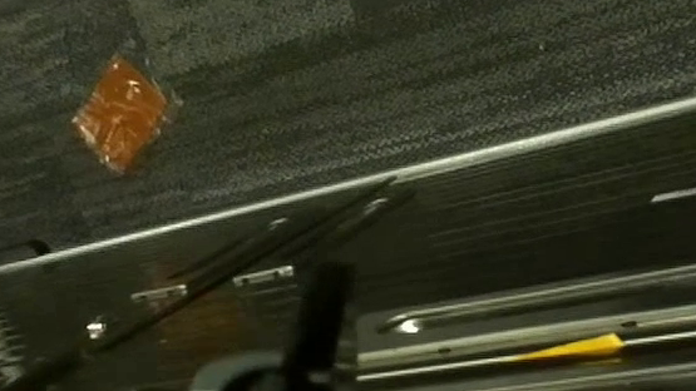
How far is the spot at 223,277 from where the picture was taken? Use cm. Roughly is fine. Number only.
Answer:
74
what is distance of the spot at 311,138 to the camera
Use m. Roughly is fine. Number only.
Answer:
1.10
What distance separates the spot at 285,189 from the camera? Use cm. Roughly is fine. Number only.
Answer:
113
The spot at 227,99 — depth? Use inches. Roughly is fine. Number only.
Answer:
45
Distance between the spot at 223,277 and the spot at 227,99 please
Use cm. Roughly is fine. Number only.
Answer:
44
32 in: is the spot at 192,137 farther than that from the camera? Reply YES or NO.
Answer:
YES.
